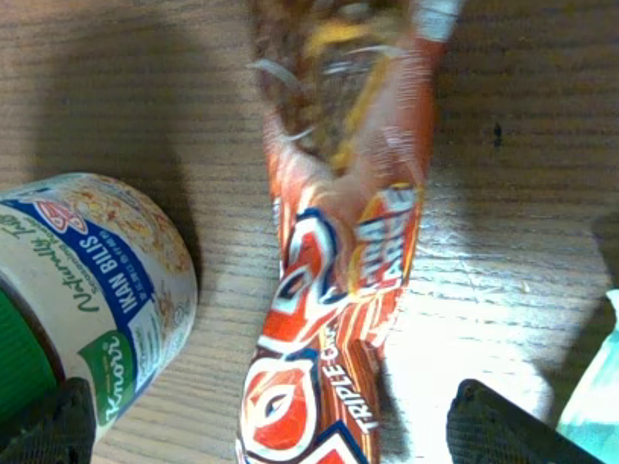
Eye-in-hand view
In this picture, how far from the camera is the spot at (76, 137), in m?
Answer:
0.140 m
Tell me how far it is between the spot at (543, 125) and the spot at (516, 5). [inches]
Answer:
1.0 in
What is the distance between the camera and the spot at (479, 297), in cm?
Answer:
12.6 cm
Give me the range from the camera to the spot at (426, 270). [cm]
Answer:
12.7 cm
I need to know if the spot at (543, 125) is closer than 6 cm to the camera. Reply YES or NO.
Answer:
NO
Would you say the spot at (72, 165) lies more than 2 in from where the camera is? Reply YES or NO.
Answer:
YES
